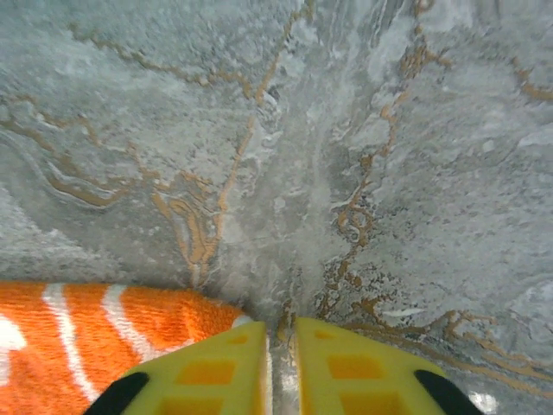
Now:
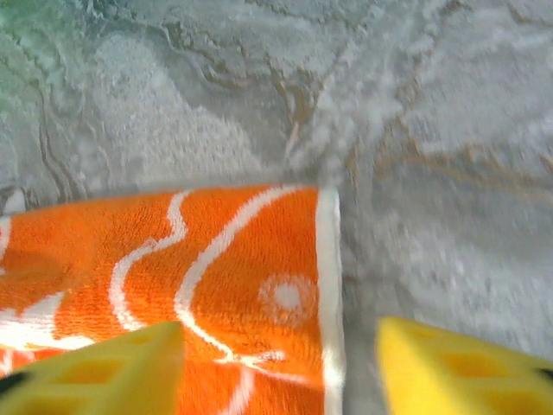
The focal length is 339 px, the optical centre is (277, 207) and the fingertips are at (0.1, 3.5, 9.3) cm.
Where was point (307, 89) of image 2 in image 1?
[201, 208]
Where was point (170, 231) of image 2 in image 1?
out of view
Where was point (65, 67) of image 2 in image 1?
out of view
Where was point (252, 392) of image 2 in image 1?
out of view
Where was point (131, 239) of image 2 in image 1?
out of view
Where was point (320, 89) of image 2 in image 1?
[220, 209]
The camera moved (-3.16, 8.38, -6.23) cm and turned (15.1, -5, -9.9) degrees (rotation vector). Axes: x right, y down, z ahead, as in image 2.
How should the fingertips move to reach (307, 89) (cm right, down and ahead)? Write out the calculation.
Match in image 1: (201, 208)
Lens distortion: small
Corrected for the turn = (201, 208) rotated by (-15.1, 5, 9.9) degrees = (223, 287)
Parallax in y = 287 − 89 = 198 px
Pixels from centre = 287 − 207 = 80 px
Depth = (focal length × move down − pixels from centre × move ahead) ÷ parallax = (339 × 8.38 − 80 × (-6.23)) ÷ 198 = (2840.82 − (-498.4)) ÷ 198 = 3339.22 ÷ 198 = 16.9 cm
Right of the camera = (x − centre x) × depth ÷ focal length = (307 − 277) × 16.9 ÷ 339 = 1.5 cm
Down from the camera = (y − centre y) × depth ÷ focal length = (89 − 207) × 16.9 ÷ 339 = -5.9 cm
Offset = (right, down, depth) − fingertips = (1.5, -5.9, 16.9) − (0.1, 3.5, 9.3) = (1.4, -9.4, 7.6) cm
Between the fingers? no
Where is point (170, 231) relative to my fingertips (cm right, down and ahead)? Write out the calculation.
Match in image 1: out of view, so can't triangulate
Estimated depth ≈ 14.8 cm
Right of the camera = (x − centre x) × depth ÷ focal length = (170 − 277) × 14.8 ÷ 339 = -4.7 cm
Down from the camera = (y − centre y) × depth ÷ focal length = (231 − 207) × 14.8 ÷ 339 = 1.0 cm
Offset = (right, down, depth) − fingertips = (-4.7, 1.0, 14.8) − (0.1, 3.5, 9.3) = (-4.8, -2.5, 5.5) cm
Between the fingers? no
